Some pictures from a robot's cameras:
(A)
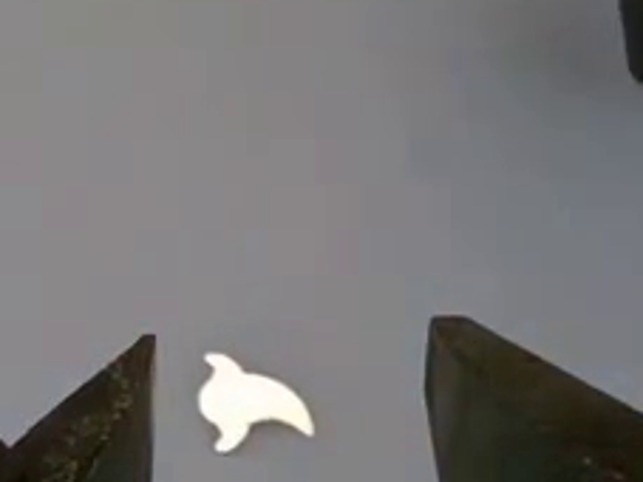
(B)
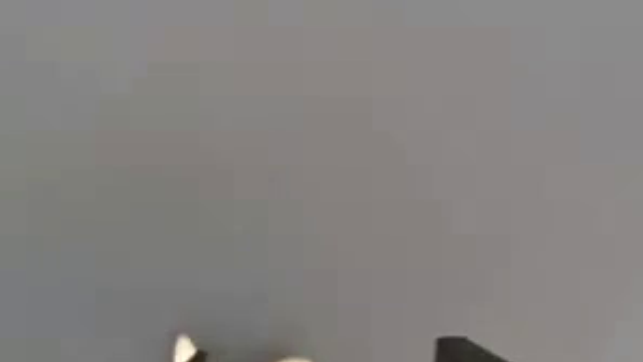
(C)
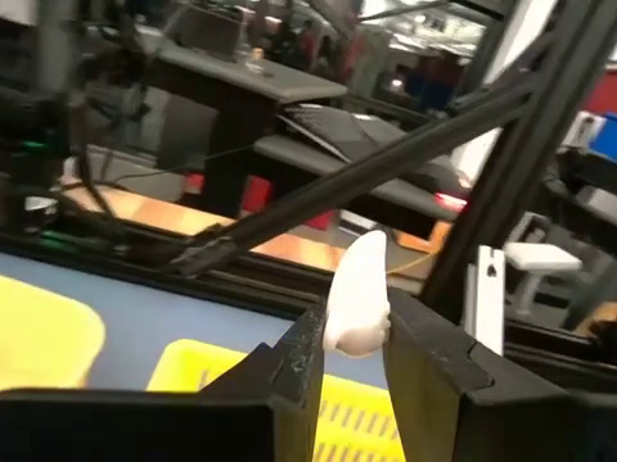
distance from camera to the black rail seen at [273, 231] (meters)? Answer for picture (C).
about 0.313 metres
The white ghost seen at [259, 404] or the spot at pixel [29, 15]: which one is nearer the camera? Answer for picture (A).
the white ghost seen at [259, 404]
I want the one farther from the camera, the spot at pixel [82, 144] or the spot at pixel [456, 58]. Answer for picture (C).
the spot at pixel [456, 58]
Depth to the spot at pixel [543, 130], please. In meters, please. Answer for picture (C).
about 0.292 metres
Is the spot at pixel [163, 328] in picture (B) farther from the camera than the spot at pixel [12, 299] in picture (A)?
no
